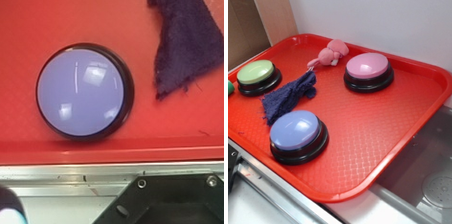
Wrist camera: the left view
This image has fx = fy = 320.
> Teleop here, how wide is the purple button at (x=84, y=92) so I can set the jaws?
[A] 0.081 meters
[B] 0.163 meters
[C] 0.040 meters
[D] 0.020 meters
[A] 0.081 meters
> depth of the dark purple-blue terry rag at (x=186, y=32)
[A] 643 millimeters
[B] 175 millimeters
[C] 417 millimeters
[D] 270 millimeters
[D] 270 millimeters
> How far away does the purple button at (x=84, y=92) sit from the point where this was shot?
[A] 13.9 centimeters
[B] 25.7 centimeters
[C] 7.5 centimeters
[B] 25.7 centimeters
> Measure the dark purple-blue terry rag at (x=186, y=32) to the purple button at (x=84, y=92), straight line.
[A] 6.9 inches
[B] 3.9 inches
[B] 3.9 inches
